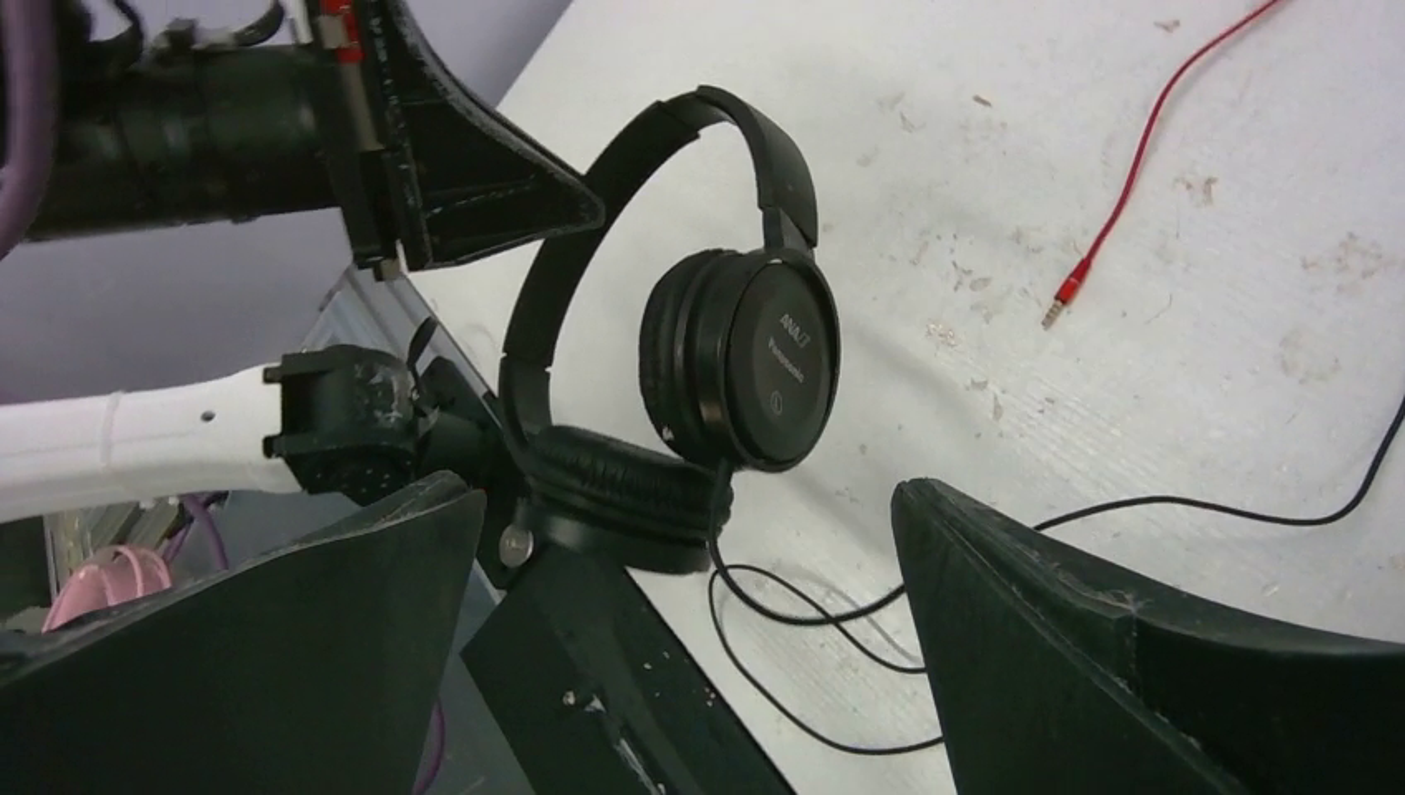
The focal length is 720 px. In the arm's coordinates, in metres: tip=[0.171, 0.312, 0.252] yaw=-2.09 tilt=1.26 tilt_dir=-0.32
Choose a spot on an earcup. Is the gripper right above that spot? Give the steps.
Earcup: pixel (642, 492)
Going straight down, the gripper lands at: (952, 574)
Offset right in the image ≈ -0.046 m
Offset up in the image ≈ 0.012 m
Image right, in the arm's axes = (cos(yaw), sin(yaw)) = (cos(-2.09), sin(-2.09)) = (-0.496, -0.868)
Image up, in the arm's axes = (-sin(yaw), cos(yaw)) = (0.868, -0.496)
Move = offset right * image right + offset up * image up = -0.046 * (-0.496, -0.868) + 0.012 * (0.868, -0.496) = (0.033, 0.034) m
Goal = tip + move = (0.171, 0.312) + (0.033, 0.034) = (0.204, 0.346) m
Length of the move = sqrt(0.033^2 + 0.034^2) = 0.047 m
Lined up (within 0.02 m)? 0.047 >= 0.02, so no
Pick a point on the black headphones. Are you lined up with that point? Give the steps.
Black headphones: pixel (739, 330)
Going straight down, the gripper lands at: (952, 574)
Offset right in the image ≈ -0.005 m
Offset up in the image ≈ 0.051 m
Image right, in the arm's axes = (cos(yaw), sin(yaw)) = (cos(-2.09), sin(-2.09)) = (-0.496, -0.868)
Image up, in the arm's axes = (-sin(yaw), cos(yaw)) = (0.868, -0.496)
Move = offset right * image right + offset up * image up = -0.005 * (-0.496, -0.868) + 0.051 * (0.868, -0.496) = (0.047, -0.021) m
Goal = tip + move = (0.171, 0.312) + (0.047, -0.021) = (0.218, 0.291) m
Length of the move = sqrt(0.047^2 + (-0.021)^2) = 0.051 m
Lined up (within 0.02 m)? 0.051 >= 0.02, so no
